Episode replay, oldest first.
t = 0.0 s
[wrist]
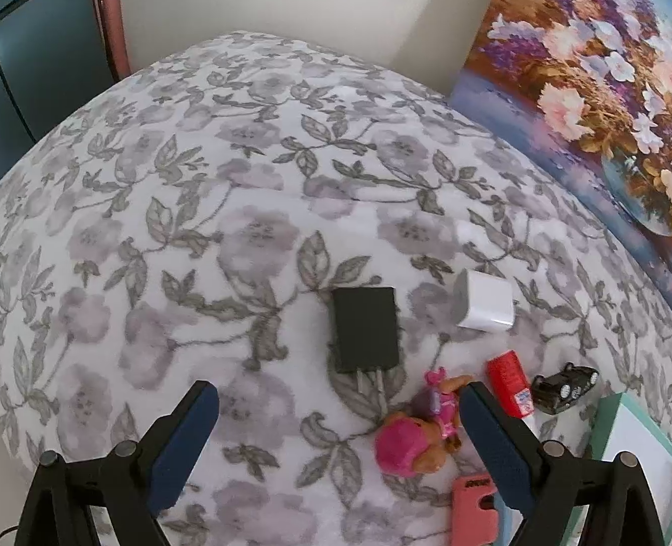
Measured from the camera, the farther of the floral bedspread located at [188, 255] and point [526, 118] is point [526, 118].
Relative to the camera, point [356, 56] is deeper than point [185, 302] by 10 inches.
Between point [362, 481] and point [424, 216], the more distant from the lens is point [424, 216].
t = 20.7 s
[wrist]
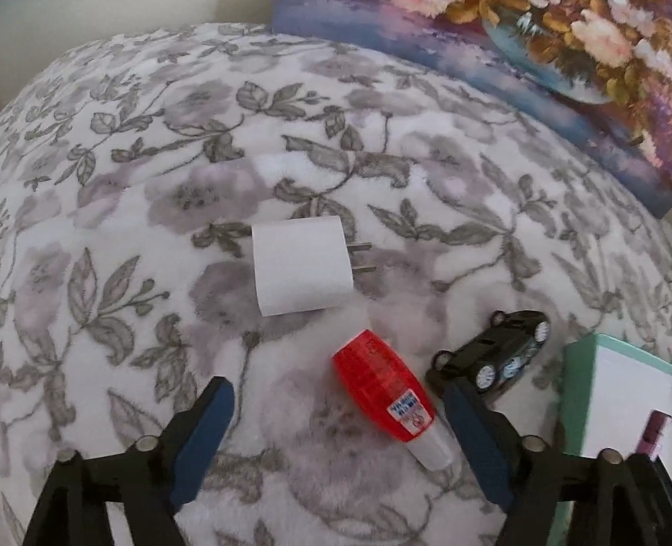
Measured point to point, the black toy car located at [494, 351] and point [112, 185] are 10 inches apart.
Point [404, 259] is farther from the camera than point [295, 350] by 1 inch.
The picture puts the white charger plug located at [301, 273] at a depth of 5 inches.
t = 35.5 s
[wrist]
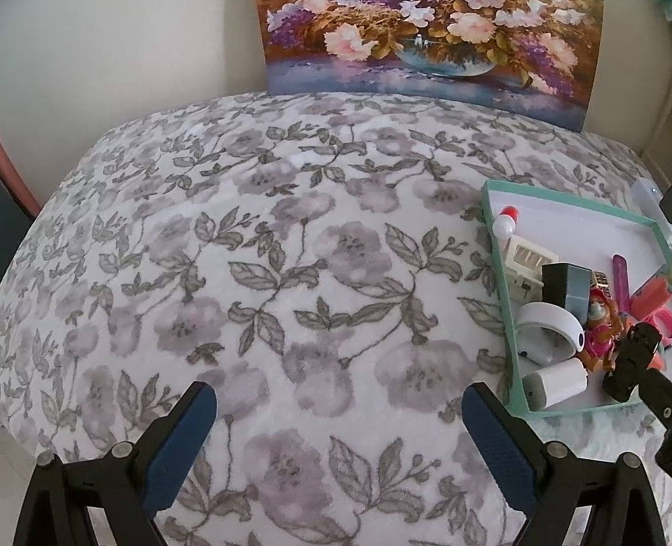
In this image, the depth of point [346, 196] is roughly 13 inches.
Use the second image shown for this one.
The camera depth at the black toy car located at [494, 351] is 5 inches.
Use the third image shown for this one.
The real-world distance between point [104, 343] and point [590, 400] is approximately 19 inches.
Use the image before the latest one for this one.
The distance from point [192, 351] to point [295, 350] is 2 inches.
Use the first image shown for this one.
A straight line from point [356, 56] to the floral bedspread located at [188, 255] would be 19 inches long.
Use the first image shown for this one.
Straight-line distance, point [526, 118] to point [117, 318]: 20 inches.
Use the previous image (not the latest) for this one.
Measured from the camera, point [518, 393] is 6 inches away.
